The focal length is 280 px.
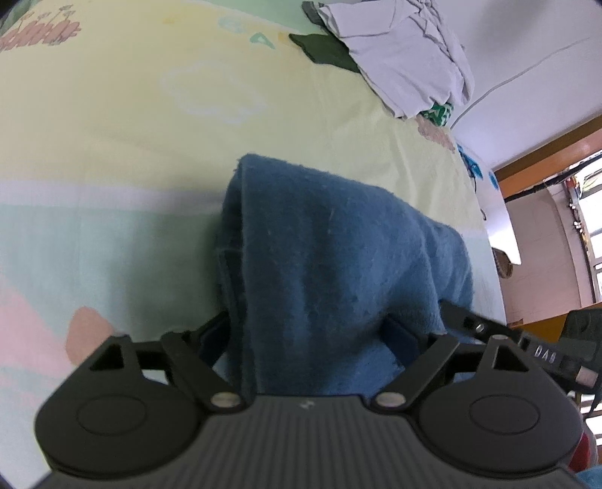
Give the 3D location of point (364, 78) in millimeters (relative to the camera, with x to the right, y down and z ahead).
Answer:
(83, -267, 368)

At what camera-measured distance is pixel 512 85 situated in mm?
636

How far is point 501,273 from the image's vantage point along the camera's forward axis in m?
1.748

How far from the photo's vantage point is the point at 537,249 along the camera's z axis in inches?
73.93

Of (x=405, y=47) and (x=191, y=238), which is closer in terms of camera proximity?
(x=191, y=238)

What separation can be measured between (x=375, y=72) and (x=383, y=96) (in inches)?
1.85

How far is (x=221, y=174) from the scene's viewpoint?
0.616 feet

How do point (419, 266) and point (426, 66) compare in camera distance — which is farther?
point (426, 66)

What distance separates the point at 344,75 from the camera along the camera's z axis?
339 millimetres

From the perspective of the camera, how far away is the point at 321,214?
0.136 m

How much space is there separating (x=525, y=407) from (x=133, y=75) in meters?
0.301

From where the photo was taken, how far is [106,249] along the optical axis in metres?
0.129

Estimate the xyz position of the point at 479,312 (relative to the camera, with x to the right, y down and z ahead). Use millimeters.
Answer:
(237, 84, 335)

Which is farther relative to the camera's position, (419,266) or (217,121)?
(217,121)

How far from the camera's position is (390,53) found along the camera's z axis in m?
0.371

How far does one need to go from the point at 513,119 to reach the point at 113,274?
4.172 feet

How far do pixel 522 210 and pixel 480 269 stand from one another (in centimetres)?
232.8
